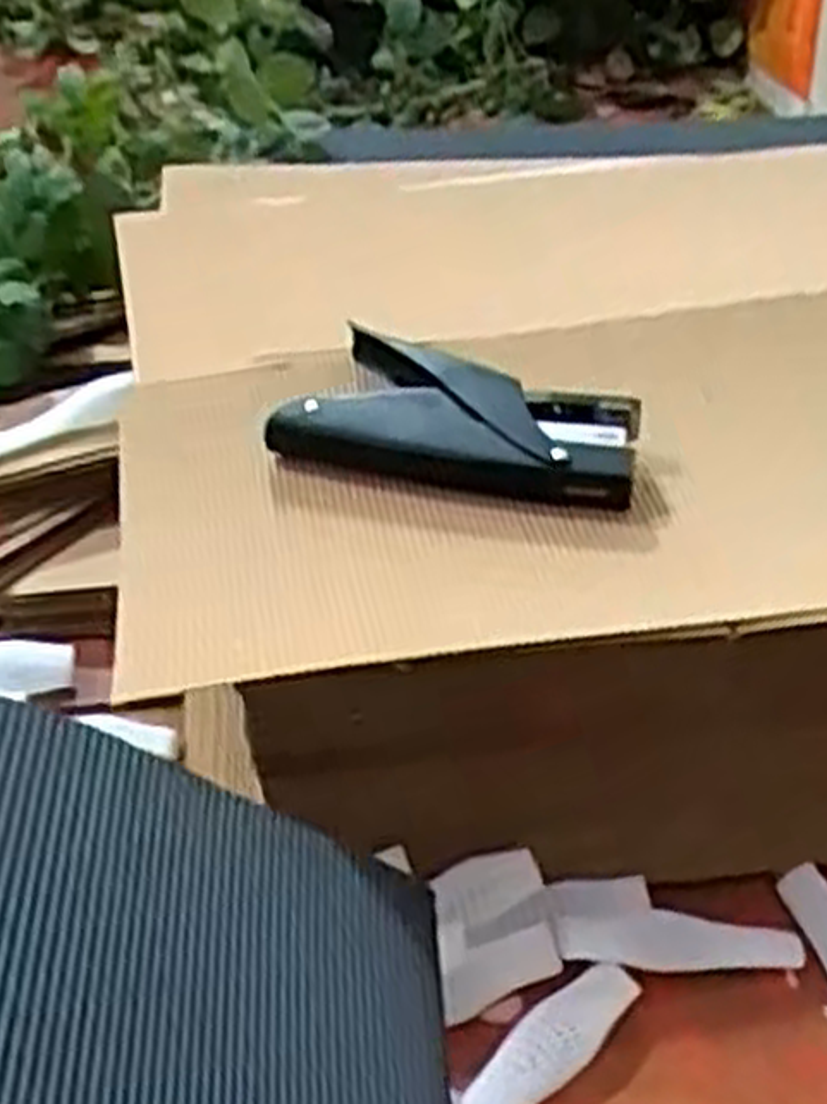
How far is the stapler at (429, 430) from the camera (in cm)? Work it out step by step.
Edge pixels: (266, 418), (634, 486)
Physical size ≈ 16.1 cm
Size in the image = √((634 - 266)² + (486 - 418)²) = 374 px
Focal length ≈ 1330 px
Depth = focal length × physical size / size in the image = 1330 × 16.1 / 374 = 57.3 cm
